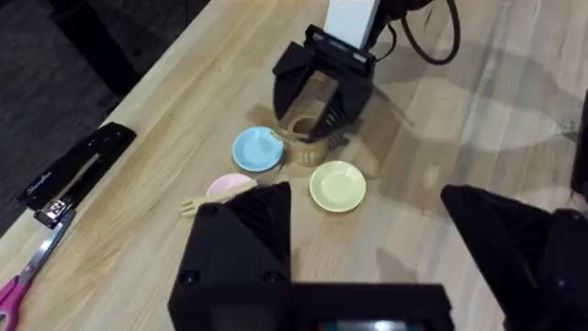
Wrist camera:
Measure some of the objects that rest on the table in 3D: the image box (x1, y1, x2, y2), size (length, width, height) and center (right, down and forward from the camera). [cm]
black stapler: [17, 122, 136, 229]; [17.7, 4.2, 6.0]; [-31.8, 0.4, 49.3] cm

